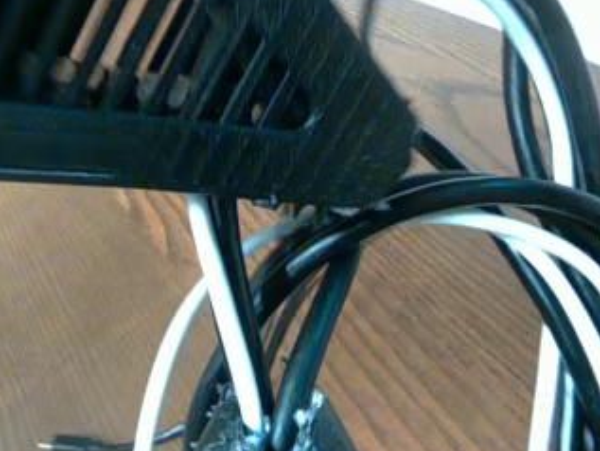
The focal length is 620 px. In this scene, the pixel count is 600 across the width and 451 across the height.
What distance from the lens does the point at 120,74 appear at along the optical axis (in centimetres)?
7.6

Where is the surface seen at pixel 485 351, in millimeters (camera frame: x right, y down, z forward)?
(96, 65, 324)

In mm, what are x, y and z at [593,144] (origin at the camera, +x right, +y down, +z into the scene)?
(52, -14, 112)

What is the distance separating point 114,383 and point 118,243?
115 mm

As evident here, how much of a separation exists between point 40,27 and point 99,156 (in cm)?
1.7

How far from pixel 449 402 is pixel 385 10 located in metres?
0.419

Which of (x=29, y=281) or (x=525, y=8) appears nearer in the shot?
(x=525, y=8)

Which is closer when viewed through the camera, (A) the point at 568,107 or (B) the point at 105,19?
(B) the point at 105,19

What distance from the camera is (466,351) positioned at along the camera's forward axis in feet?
1.067

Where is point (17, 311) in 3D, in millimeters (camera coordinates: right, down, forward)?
(-186, 57, 392)

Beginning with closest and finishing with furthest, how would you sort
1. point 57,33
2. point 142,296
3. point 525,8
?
point 57,33, point 525,8, point 142,296

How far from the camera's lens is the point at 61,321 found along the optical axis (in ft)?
1.250

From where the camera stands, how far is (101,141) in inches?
2.96

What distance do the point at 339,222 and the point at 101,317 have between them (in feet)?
1.026

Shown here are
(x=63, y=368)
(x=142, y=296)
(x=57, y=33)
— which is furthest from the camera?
(x=142, y=296)

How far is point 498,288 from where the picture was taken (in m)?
0.350

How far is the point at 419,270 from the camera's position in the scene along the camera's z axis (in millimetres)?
368

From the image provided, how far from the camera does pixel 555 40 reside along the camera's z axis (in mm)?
104

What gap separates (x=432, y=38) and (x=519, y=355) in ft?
1.075

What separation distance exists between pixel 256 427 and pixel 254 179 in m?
0.035

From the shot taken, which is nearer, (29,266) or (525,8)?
(525,8)

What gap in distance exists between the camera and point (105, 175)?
0.077 meters

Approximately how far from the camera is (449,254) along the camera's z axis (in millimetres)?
374
